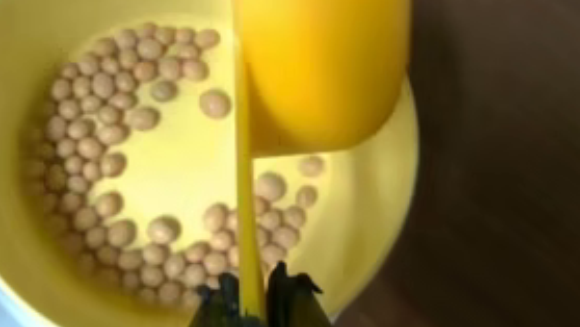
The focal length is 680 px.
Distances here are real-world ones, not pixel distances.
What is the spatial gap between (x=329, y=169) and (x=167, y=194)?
50 mm

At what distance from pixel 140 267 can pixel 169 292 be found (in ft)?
0.036

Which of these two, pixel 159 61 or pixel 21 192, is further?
pixel 159 61

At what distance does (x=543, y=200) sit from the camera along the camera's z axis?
279 mm

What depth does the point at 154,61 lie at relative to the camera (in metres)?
0.209

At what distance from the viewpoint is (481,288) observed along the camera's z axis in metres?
0.263

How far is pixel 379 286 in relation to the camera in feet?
0.834

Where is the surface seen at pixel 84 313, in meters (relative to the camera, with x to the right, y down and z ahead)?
(-0.050, 0.036, 0.165)

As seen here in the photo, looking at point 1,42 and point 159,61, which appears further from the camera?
point 159,61

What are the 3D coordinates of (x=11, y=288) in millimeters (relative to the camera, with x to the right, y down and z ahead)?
(-62, 28, 149)

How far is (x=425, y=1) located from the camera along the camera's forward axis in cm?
29.2

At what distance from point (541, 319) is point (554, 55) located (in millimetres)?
112

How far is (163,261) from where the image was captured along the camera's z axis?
196 mm

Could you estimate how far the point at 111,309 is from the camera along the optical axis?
0.587ft

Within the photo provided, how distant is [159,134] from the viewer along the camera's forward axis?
20.5 cm

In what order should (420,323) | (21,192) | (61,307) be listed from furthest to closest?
1. (420,323)
2. (21,192)
3. (61,307)

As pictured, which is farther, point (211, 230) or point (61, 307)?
point (211, 230)

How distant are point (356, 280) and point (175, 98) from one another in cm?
8.1

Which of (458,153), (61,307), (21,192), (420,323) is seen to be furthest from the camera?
(458,153)

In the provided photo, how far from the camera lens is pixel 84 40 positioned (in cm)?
20.1

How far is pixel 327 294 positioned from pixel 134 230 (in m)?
0.061

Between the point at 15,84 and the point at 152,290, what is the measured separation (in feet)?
0.228

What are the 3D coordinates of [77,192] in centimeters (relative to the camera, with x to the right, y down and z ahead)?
(-6.2, 0.8, 19.5)
